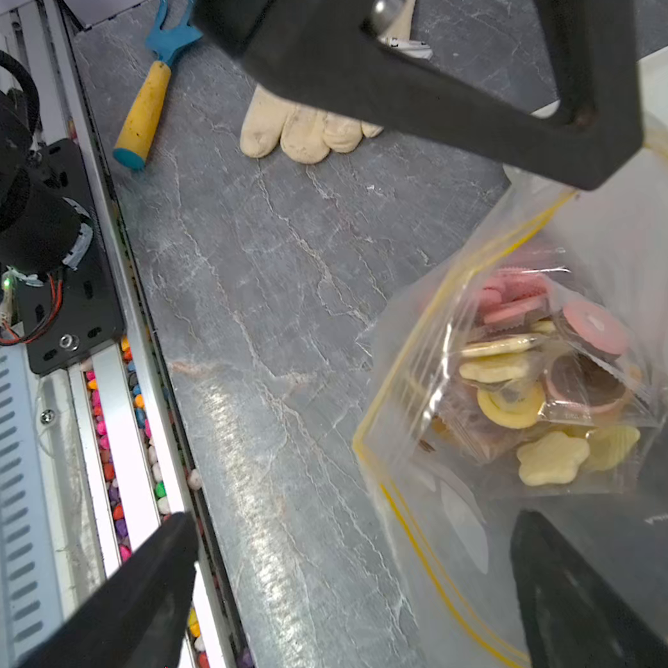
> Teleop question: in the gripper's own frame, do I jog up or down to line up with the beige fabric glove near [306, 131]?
Up
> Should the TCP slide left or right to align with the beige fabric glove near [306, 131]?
Left
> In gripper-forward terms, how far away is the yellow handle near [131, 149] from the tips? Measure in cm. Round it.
31 cm
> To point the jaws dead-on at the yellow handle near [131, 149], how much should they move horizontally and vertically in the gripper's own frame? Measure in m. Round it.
0.19 m left, 0.03 m up
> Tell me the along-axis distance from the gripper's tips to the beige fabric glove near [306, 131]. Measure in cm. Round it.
31 cm
